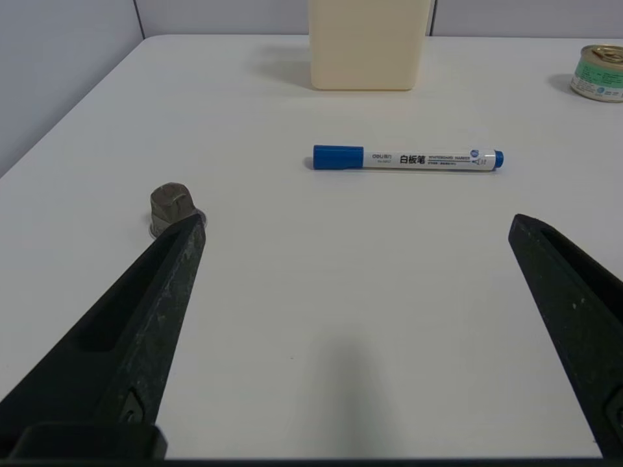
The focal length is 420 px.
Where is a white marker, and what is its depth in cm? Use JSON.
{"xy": [335, 157], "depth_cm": 31.8}
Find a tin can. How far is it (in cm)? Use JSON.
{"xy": [612, 67], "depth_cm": 40.1}
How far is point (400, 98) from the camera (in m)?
0.423
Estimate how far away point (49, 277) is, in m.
0.239
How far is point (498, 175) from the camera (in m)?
0.319
